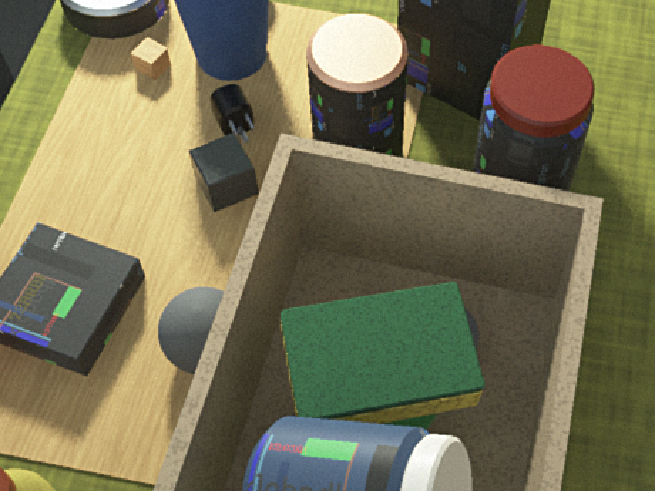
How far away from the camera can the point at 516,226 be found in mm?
633

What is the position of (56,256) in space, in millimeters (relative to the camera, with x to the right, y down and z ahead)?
(-180, 8, 700)

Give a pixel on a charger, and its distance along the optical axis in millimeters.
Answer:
(232, 111), 752 millimeters

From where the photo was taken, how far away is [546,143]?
61.7 cm

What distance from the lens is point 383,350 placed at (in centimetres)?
57.8

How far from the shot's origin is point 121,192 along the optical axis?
758 mm

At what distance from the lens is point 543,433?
1.857ft

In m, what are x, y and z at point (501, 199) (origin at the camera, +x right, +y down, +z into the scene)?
(0.106, -0.028, 0.612)

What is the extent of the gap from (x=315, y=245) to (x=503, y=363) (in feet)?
0.509

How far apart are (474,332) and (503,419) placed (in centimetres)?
5.9

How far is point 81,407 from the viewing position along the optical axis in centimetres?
67.4

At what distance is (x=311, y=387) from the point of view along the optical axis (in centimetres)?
56.7

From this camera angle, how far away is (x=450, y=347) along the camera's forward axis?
1.898ft

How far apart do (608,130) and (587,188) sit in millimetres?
59
